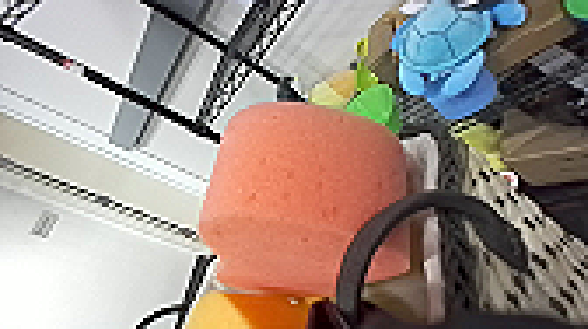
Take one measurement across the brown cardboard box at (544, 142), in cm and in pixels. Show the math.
True size ≈ 15.5 cm
Edges: (544, 120), (544, 183)
Size in the image = 183 - 120 = 63 px
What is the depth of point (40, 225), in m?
2.40
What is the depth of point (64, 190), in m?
2.54
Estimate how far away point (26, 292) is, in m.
2.24
